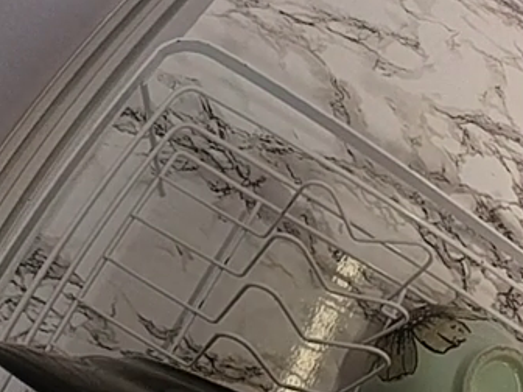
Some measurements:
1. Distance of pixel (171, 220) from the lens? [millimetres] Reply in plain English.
Pixel (171, 220) has a depth from the camera of 337 mm.
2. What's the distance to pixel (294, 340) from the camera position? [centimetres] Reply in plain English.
Along the camera's viewing axis, pixel (294, 340) is 32.3 cm out.
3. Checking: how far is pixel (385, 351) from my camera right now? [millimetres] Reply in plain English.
The camera is separated from pixel (385, 351) by 290 mm.
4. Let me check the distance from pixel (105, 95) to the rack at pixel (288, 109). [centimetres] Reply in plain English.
The 3D distance between pixel (105, 95) and the rack at pixel (288, 109) comes to 13.5 cm.
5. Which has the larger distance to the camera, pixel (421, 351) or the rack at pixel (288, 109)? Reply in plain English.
Between pixel (421, 351) and the rack at pixel (288, 109), the more distant from the lens is the rack at pixel (288, 109).
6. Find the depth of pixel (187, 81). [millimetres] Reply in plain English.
The depth of pixel (187, 81) is 377 mm.
